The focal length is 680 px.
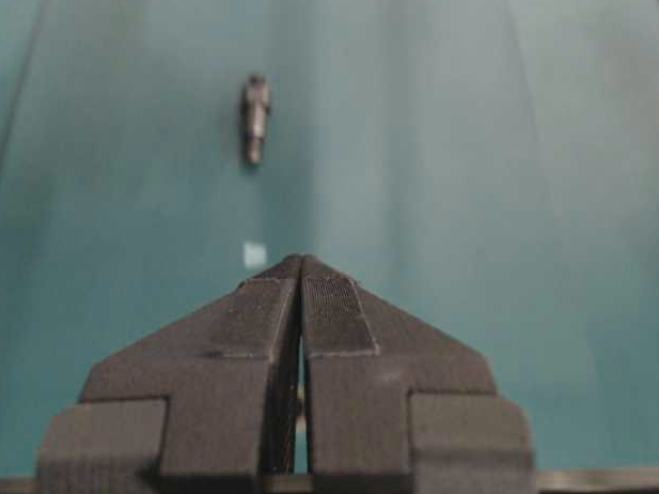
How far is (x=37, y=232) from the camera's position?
13.59 inches

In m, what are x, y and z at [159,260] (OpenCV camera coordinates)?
(-0.087, 0.007, 0.348)

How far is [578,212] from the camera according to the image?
391mm

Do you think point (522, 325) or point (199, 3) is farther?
point (199, 3)

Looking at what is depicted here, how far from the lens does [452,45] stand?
445 millimetres

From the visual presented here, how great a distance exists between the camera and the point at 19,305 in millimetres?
325

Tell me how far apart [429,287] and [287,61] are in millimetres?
171

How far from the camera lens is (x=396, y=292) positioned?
0.354m

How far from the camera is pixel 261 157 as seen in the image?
381 millimetres

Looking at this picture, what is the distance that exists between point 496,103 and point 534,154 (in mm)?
43

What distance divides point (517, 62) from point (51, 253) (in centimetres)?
30.9

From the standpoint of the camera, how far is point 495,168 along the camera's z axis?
40.0 cm

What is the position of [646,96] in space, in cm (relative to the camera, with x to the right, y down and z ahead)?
(20.6, -9.7, 44.1)

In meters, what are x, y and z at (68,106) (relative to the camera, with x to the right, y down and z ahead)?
(-0.149, -0.080, 0.385)

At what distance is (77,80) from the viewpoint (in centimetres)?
39.4

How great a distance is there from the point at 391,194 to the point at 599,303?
0.413 feet

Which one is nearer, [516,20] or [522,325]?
[522,325]

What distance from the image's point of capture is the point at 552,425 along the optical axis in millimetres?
328

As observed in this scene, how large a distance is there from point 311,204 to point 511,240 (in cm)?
11.2

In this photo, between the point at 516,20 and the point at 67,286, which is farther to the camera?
the point at 516,20

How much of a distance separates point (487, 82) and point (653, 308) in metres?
0.169
